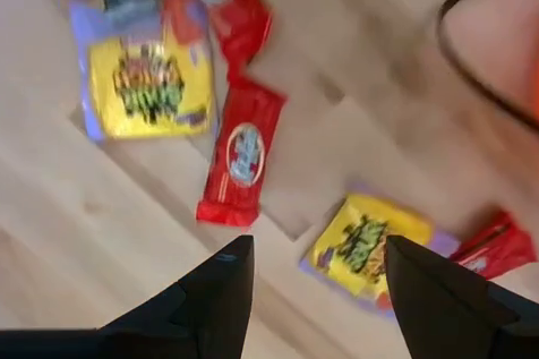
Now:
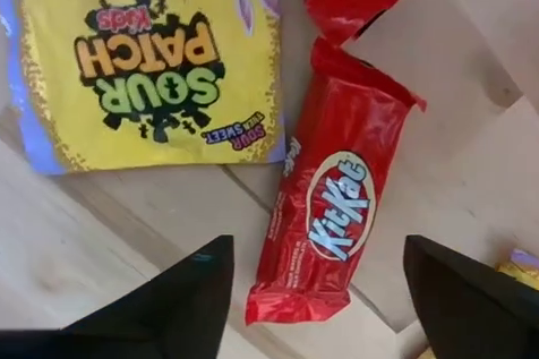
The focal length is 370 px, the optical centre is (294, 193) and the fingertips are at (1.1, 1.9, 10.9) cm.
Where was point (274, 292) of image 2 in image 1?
[211, 204]
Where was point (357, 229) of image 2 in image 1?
[255, 168]
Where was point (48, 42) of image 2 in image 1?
[100, 73]
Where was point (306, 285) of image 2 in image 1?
[229, 201]
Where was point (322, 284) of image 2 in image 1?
[239, 202]
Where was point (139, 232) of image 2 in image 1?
[141, 174]
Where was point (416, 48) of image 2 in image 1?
[283, 72]
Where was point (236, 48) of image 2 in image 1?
[189, 75]
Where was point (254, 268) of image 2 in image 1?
[202, 192]
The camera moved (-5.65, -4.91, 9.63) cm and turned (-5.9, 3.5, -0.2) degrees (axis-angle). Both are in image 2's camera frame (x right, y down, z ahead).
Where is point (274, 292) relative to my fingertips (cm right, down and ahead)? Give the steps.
Match in image 1: (211, 204)
Lens distortion: small
With the camera's turn undone = (211, 204) rotated by (5.9, -3.5, 0.2) degrees = (187, 165)
Shift in y = 165 - 292 = -127 px
Pixels from centre = 165 - 193 = -28 px
Depth = (focal length · move down - pixels from centre · move ahead) / shift = (370 · (-4.91) - (-28) · 9.63) / (-127) = (-1816.7 - (-269.64)) / (-127) = -1547.06 / (-127) = 12.2 cm
Right of the camera = (x - centre x) · depth / focal length = (274 - 294) · 12.2 / 370 = -0.7 cm
Down from the camera = (y - centre y) · depth / focal length = (292 - 193) · 12.2 / 370 = 3.3 cm
From the fingertips = (right, down, depth) - fingertips = (-0.7, 3.3, 12.2) - (1.1, 1.9, 10.9) = (-1.8, 1.4, 1.3) cm
Would closing now pinch that exact spot? no
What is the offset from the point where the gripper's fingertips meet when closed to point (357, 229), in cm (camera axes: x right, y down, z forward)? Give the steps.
Match in image 1: (255, 168)
Lens distortion: small
With the camera's turn undone = (255, 168) rotated by (5.9, -3.5, 0.2) degrees = (231, 129)
Shift in x = 231 - 357 = -126 px
Pixels from centre = 231 - 294 = -63 px
Depth = (focal length · move right - pixels from centre · move ahead) / shift = (370 · (-5.65) - (-63) · 9.63) / (-126) = (-2090.5 - (-606.69)) / (-126) = -1483.81 / (-126) = 11.8 cm
Right of the camera = (x - centre x) · depth / focal length = (357 - 294) · 11.8 / 370 = 2.0 cm
Down from the camera = (y - centre y) · depth / focal length = (229 - 193) · 11.8 / 370 = 1.1 cm
From the fingertips = (right, down, depth) - fingertips = (2.0, 1.1, 11.8) - (1.1, 1.9, 10.9) = (0.9, -0.8, 0.9) cm
Would closing now pinch that exact spot? maybe
